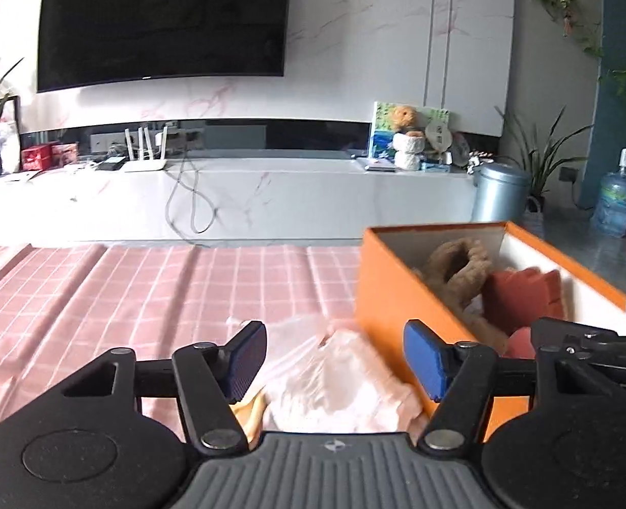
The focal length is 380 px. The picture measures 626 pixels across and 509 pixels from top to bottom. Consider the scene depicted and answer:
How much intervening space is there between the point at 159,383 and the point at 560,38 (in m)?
2.441

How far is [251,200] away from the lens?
60.68 inches

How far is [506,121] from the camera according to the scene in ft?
5.831

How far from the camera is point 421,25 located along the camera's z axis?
1.515 m

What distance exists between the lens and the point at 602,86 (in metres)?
1.707

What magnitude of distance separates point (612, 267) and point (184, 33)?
2296mm

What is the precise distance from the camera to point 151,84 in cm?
150.1

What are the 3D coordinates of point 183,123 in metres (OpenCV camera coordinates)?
(-0.603, -0.593, 1.608)

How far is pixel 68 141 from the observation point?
154.9cm

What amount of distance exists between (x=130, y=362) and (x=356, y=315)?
1.237 ft

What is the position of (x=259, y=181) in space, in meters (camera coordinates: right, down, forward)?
(-0.217, -0.292, 1.511)

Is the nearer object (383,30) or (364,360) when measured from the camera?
(364,360)

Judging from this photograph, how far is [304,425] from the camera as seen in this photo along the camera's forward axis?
0.267 metres

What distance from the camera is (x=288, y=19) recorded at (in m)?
1.452

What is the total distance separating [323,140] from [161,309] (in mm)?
1446

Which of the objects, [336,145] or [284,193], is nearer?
[284,193]

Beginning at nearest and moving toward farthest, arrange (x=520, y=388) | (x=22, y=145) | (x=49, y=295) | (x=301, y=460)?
(x=301, y=460) < (x=520, y=388) < (x=49, y=295) < (x=22, y=145)
